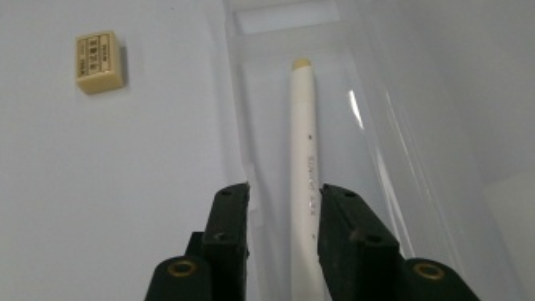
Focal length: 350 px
Using depth, how far is the small tan eraser seen at (99, 61) from the white pen seen at (305, 197)?
Answer: 13.4 cm.
Which lies at a shorter distance from the camera: the white pen or the small tan eraser seen at (99, 61)?
Answer: The white pen.
would the small tan eraser seen at (99, 61) be more than 4 cm across
Answer: No.
